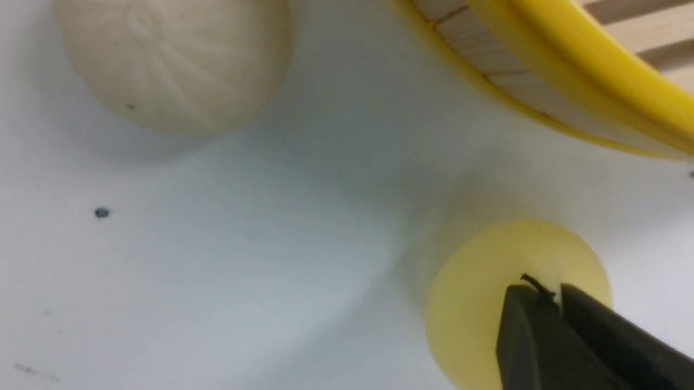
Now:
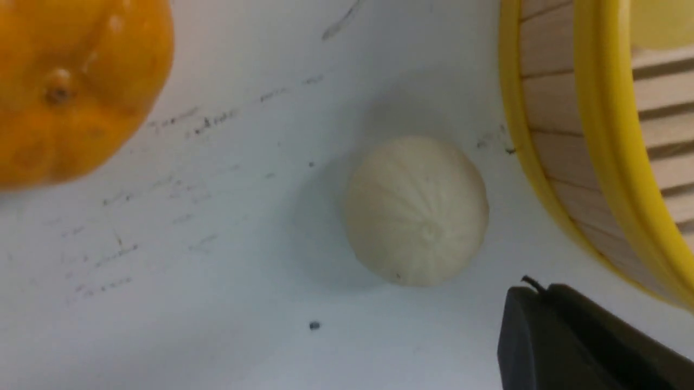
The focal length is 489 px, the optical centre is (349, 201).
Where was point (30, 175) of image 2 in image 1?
out of view
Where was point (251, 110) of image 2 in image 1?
out of view
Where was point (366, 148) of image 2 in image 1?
out of view
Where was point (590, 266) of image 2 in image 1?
[491, 109]
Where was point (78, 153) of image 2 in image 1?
out of view
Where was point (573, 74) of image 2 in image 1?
out of view
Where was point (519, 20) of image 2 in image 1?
out of view
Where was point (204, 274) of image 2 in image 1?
out of view
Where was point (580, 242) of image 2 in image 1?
[464, 68]
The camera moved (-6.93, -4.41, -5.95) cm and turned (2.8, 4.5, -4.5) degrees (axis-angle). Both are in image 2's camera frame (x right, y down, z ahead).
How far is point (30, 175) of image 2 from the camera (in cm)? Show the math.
In image 1: out of view, so can't triangulate
Estimated depth ~ 12.7 cm
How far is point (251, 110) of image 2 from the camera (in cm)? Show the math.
In image 1: out of view, so can't triangulate
Estimated depth ~ 18.2 cm
